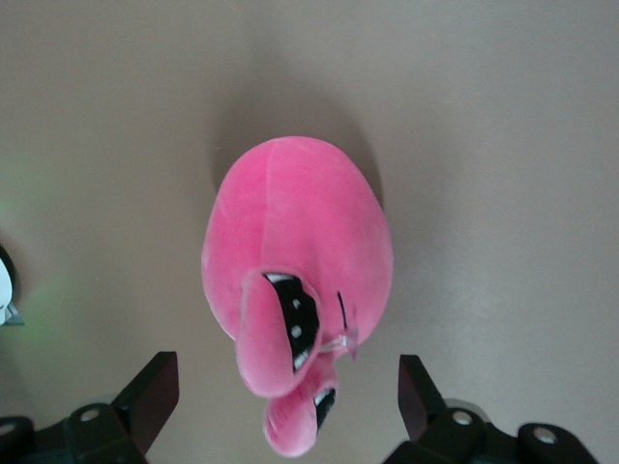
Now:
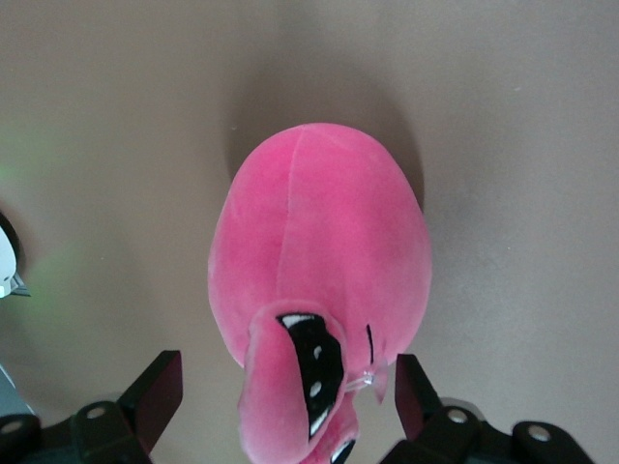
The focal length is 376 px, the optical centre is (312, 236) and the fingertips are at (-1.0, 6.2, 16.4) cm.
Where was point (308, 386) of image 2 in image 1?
[290, 326]
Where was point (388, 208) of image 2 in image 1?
[349, 198]
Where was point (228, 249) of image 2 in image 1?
[219, 240]
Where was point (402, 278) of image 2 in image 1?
[365, 254]
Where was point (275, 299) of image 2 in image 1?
[260, 265]
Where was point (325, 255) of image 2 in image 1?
[299, 235]
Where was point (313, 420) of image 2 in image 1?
[296, 355]
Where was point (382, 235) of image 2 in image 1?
[345, 219]
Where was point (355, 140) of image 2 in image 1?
[319, 147]
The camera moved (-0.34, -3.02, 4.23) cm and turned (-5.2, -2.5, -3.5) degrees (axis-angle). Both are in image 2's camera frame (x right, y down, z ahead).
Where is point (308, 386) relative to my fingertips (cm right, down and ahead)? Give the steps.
Same point in image 1: (290, 326)
Lens distortion: small
Corrected for the turn = (290, 326) rotated by (5.2, 2.5, 3.5) degrees = (302, 289)
Disparity in y = 289 - 386 = -97 px
Pixels from centre = 289 - 236 = 53 px
Depth = (focal length * move down - pixels from centre * move ahead) / disparity = (376 * (-3.02) - 53 * 4.23) / (-97) = (-1135.52 - 224.19) / (-97) = -1359.71 / (-97) = 14.0 cm
Right of the camera = (x - centre x) * depth / focal length = (308 - 312) * 14.0 / 376 = -0.1 cm
Down from the camera = (y - centre y) * depth / focal length = (386 - 236) * 14.0 / 376 = 5.6 cm
From the fingertips = (right, down, depth) - fingertips = (-0.1, 5.6, 14.0) - (-1.0, 6.2, 16.4) = (0.9, -0.6, -2.4) cm
Between the fingers? yes
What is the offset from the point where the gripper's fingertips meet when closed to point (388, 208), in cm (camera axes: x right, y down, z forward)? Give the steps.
Same point in image 1: (349, 198)
Lens distortion: small
Corrected for the turn = (349, 198) rotated by (5.2, 2.5, 3.5) degrees = (370, 166)
Disparity in y = 166 - 208 = -42 px
Pixels from centre = 166 - 236 = -70 px
Depth = (focal length * move down - pixels from centre * move ahead) / disparity = (376 * (-3.02) - (-70) * 4.23) / (-42) = (-1135.52 - (-296.1)) / (-42) = -839.42 / (-42) = 20.0 cm
Right of the camera = (x - centre x) * depth / focal length = (388 - 312) * 20.0 / 376 = 4.0 cm
Down from the camera = (y - centre y) * depth / focal length = (208 - 236) * 20.0 / 376 = -1.5 cm
From the fingertips = (right, down, depth) - fingertips = (4.0, -1.5, 20.0) - (-1.0, 6.2, 16.4) = (5.0, -7.7, 3.6) cm
Between the fingers? no
